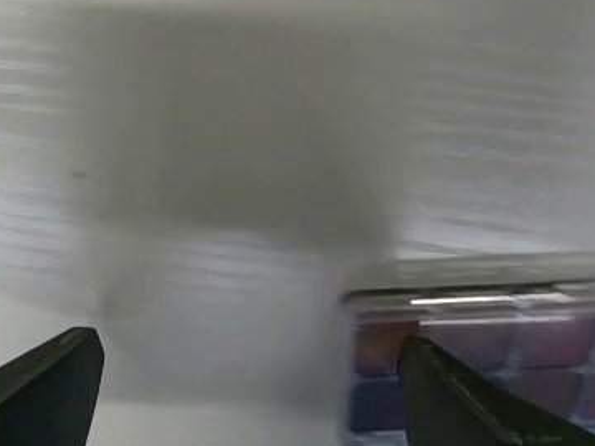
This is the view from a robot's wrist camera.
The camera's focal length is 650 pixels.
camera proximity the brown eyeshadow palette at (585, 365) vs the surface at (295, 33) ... the surface at (295, 33)
